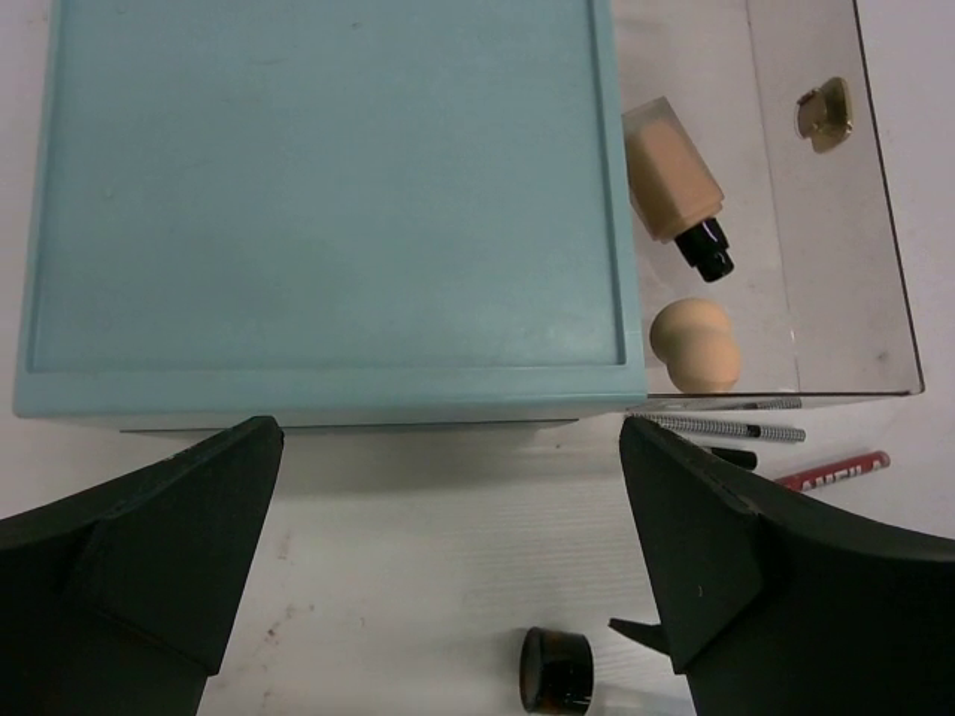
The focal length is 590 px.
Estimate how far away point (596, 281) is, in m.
0.239
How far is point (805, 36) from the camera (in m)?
0.326
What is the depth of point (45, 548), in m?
0.068
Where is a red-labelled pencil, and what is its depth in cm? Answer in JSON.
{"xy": [813, 478], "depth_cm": 40.1}
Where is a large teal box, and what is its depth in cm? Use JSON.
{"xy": [320, 212], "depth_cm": 22.8}
